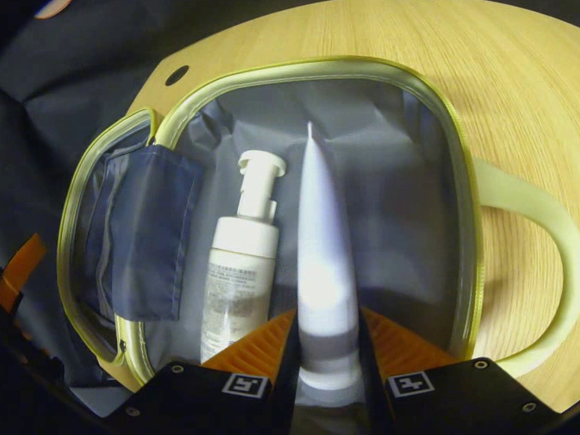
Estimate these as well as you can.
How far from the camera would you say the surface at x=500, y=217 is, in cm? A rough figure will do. 12 centimeters
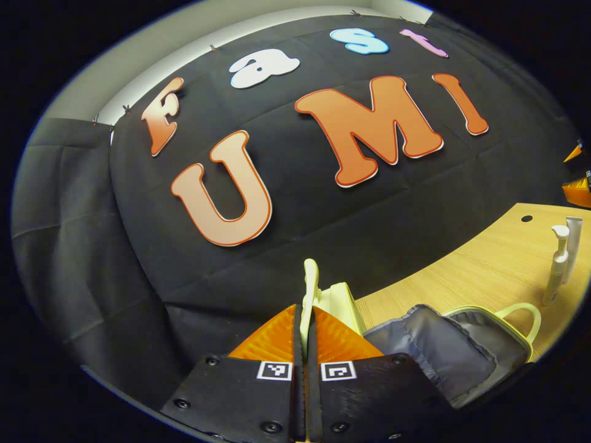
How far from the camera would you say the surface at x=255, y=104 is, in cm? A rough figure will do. 49 centimeters
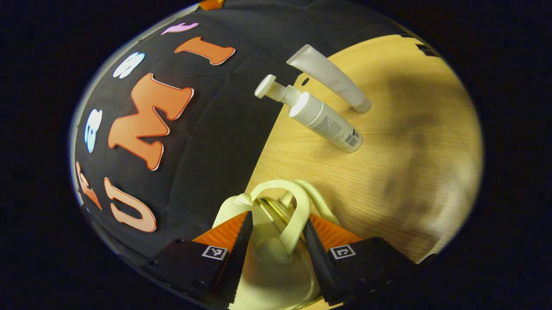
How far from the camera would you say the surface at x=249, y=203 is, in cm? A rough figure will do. 18 centimeters
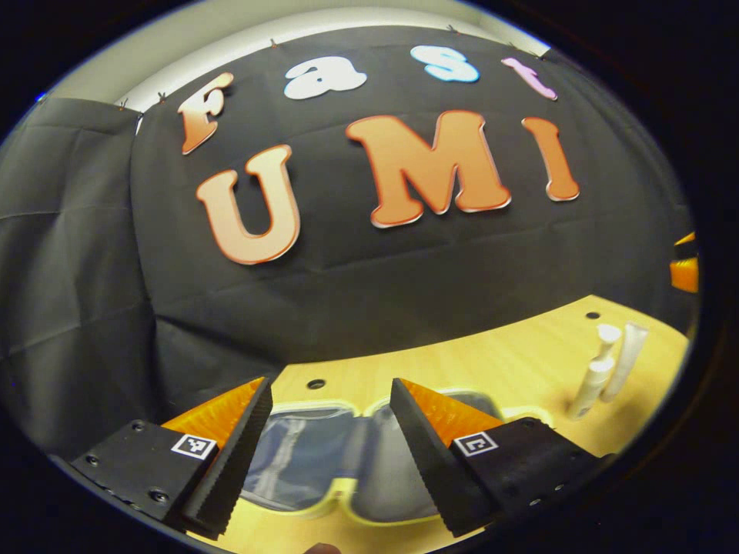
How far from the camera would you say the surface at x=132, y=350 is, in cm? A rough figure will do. 50 centimeters
